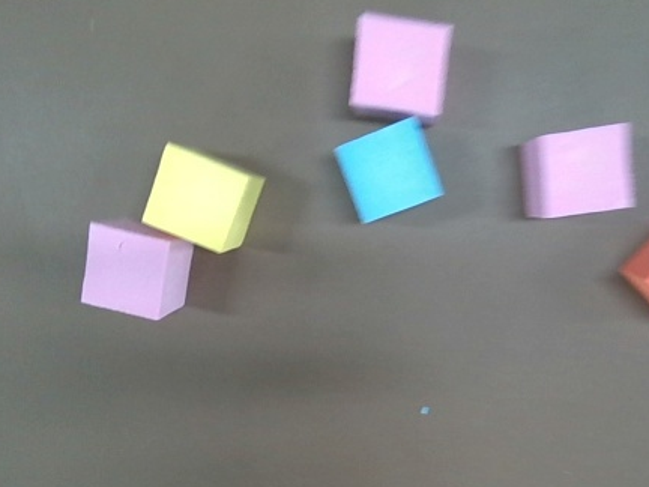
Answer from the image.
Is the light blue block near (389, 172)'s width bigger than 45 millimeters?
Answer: Yes.
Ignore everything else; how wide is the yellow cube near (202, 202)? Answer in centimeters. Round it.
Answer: 7 centimeters.
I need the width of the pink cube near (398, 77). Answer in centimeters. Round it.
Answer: 7 centimeters.
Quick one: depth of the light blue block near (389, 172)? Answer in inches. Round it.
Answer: 17 inches.
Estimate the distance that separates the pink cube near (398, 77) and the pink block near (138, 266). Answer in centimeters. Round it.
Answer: 24 centimeters.
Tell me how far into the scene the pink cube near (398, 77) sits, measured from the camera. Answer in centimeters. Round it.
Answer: 41 centimeters.
